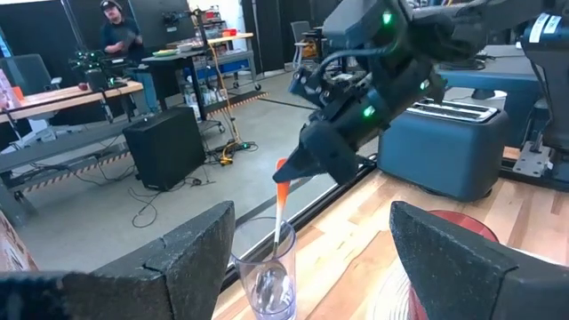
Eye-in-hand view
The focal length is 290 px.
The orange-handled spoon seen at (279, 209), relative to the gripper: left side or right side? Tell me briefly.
Left, that's it.
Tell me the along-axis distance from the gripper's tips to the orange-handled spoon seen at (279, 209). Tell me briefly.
I'd say 23.3 cm.
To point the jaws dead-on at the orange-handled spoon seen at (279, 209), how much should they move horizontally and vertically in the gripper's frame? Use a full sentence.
The gripper should go 2.1 cm to the left and 12.8 cm down.
